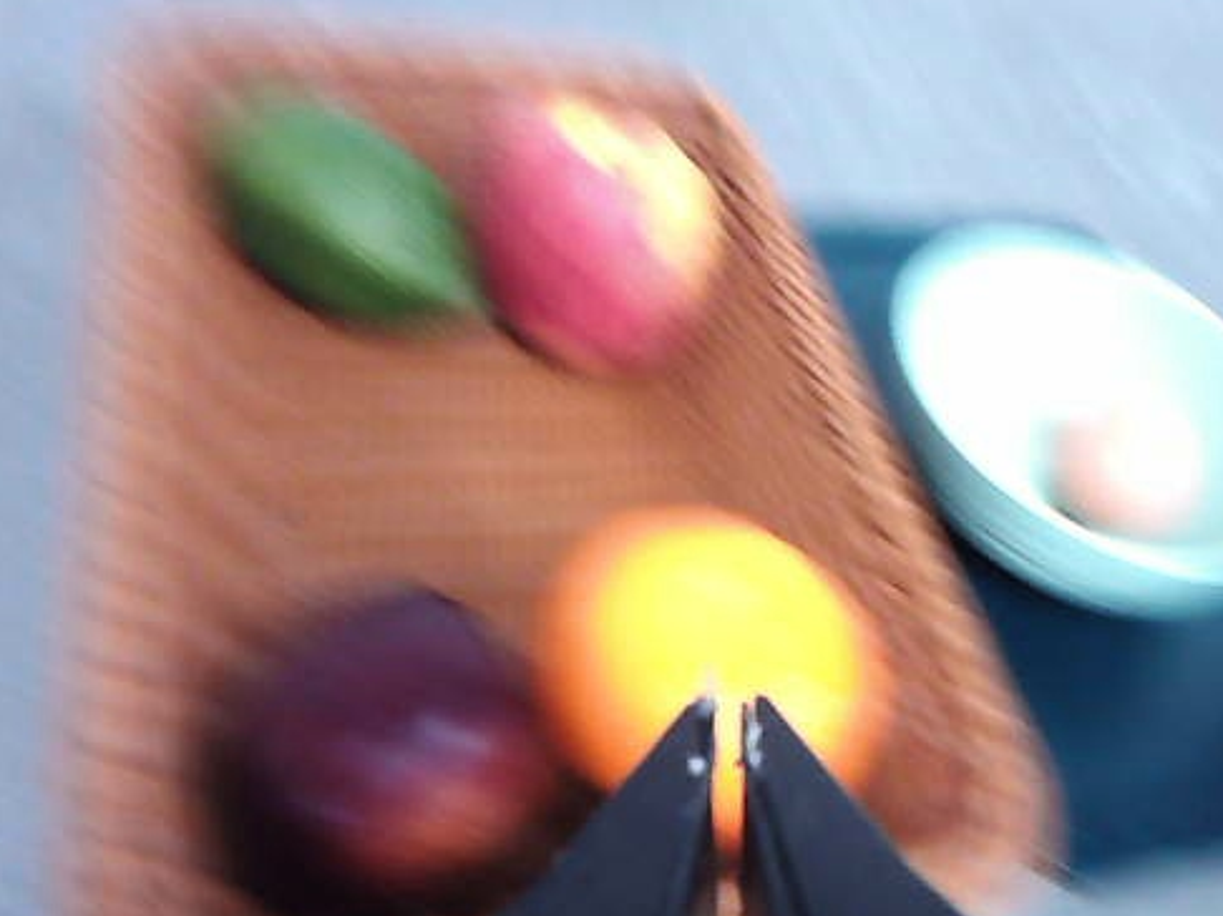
The distance of the green fruit near <335, 210> from the bowl near <1027, 323> is about 9.6 inches.
Looking through the camera, the green fruit near <335, 210> is about 12.9 inches away.
Between the basket near <285, 459> and the bowl near <1027, 323>, the more distant from the lens is the bowl.
The real width of the green fruit near <335, 210> is roughly 2.2 inches.
